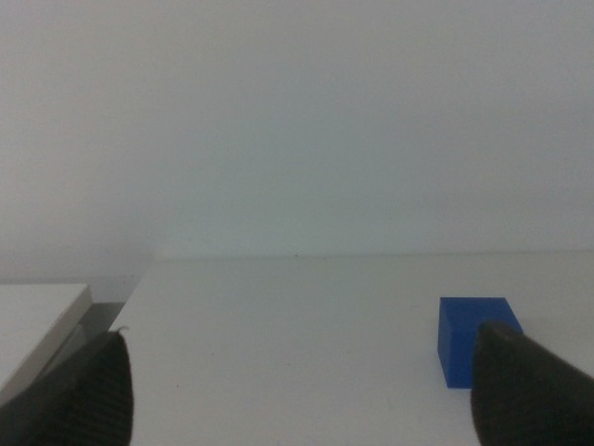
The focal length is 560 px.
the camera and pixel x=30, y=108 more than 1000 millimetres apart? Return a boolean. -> false
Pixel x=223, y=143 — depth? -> 60.2 centimetres
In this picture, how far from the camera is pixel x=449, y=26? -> 55.4 centimetres
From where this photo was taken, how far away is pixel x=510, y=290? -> 56.1 centimetres
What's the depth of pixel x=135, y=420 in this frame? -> 40.1 centimetres
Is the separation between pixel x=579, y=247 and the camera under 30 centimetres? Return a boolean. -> false
